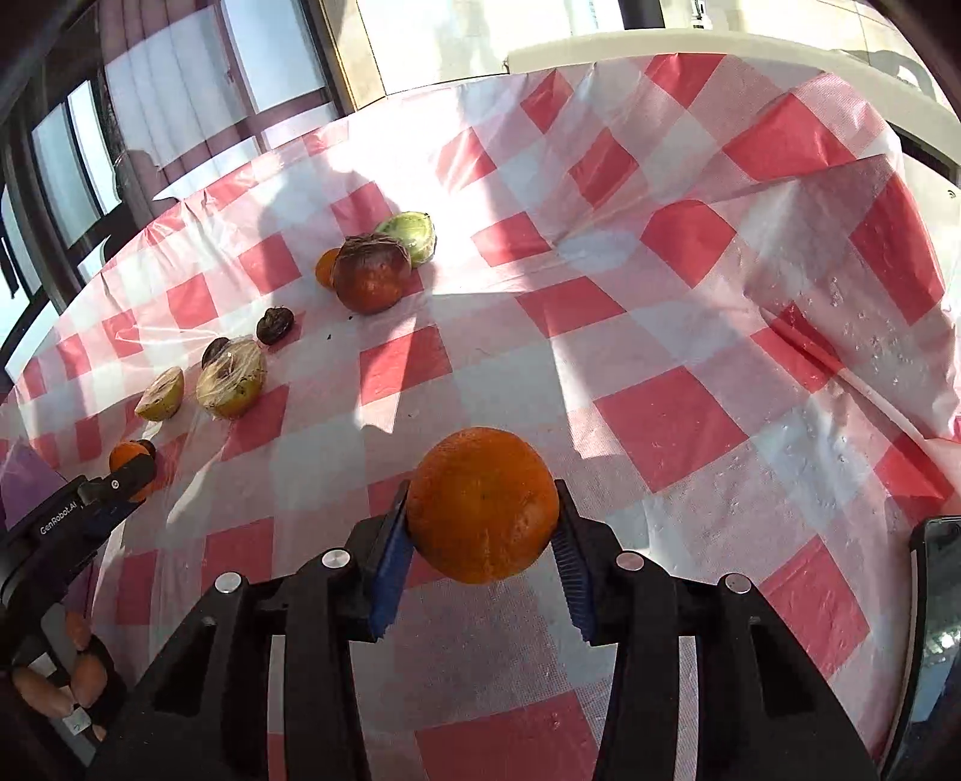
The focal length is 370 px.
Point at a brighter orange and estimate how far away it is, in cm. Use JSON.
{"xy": [484, 505], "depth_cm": 8.8}
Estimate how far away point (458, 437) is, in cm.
10.6
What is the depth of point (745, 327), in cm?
18.5
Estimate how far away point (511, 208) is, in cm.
30.7
